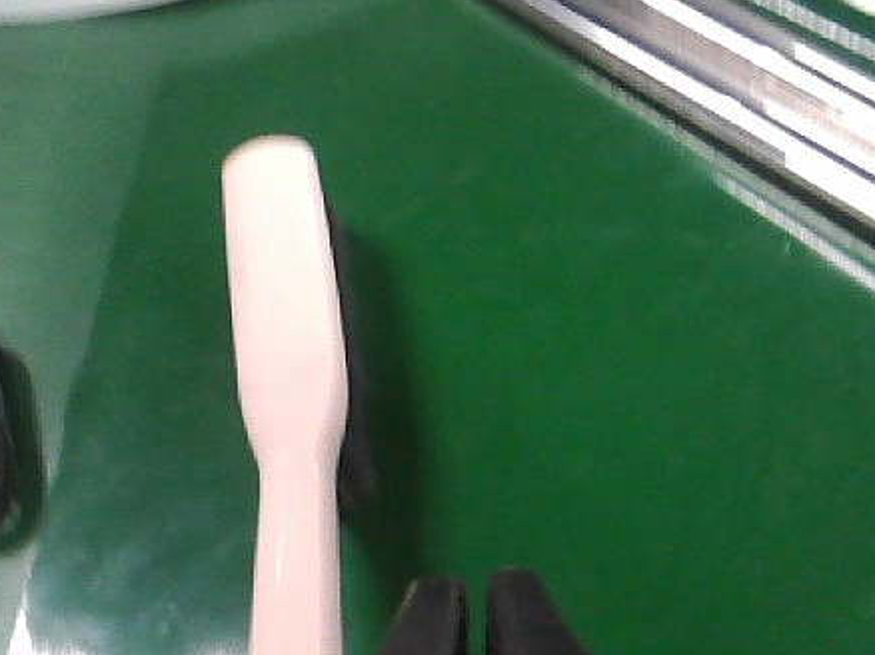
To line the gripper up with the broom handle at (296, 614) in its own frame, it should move 4.4cm to the left and 7.6cm down.
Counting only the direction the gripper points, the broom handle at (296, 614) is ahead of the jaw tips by 12.3cm.
